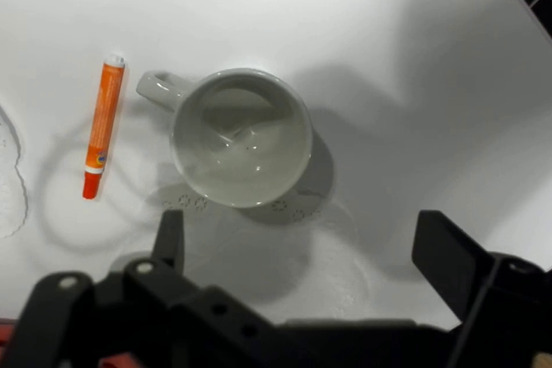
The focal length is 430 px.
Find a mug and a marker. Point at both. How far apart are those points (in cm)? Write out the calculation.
Mug: pixel (240, 136), depth ≈ 37.0 cm
Marker: pixel (113, 67), depth ≈ 35.2 cm
Difference in the image plane ≈ 11.9 cm
Depth difference = 37.0 − 35.2 = 1.8 cm
Distance = √(difference in the image plane² + depth difference²) = √(11.9² + 1.8²) = 12.0 cm
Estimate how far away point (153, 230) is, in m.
0.416
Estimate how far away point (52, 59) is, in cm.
36.5
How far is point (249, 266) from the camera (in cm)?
42.2
